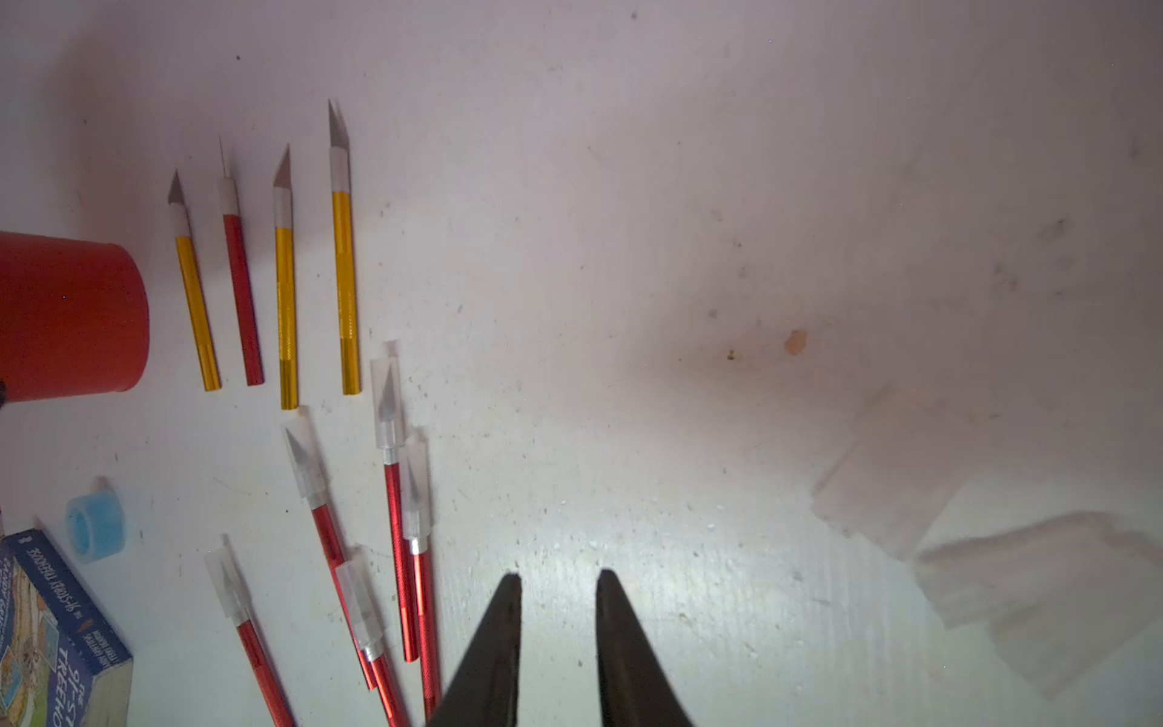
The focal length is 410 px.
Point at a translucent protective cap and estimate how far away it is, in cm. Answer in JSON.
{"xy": [300, 437], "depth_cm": 23.6}
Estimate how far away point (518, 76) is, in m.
0.17
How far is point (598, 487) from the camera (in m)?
0.16
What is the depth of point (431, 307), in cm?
19.2
